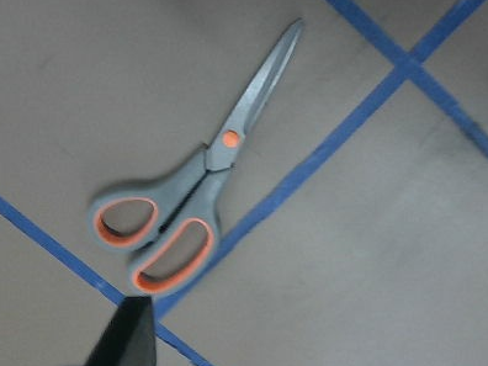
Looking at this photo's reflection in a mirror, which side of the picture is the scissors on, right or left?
right
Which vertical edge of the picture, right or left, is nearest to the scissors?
left
